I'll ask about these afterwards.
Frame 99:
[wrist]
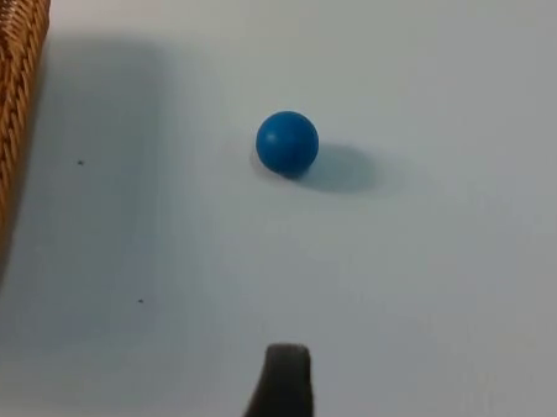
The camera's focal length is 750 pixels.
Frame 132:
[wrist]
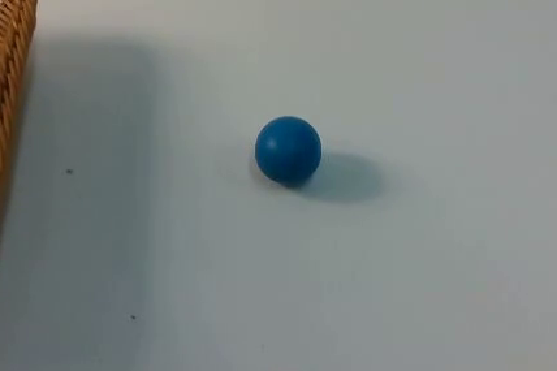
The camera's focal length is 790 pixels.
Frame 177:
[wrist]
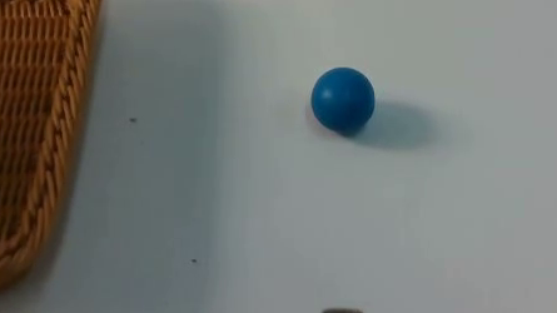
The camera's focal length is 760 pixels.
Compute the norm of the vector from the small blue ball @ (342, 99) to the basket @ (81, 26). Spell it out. Seventeen centimetres
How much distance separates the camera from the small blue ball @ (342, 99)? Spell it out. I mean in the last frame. Fifty centimetres
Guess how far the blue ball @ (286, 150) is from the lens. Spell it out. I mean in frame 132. Fifty centimetres
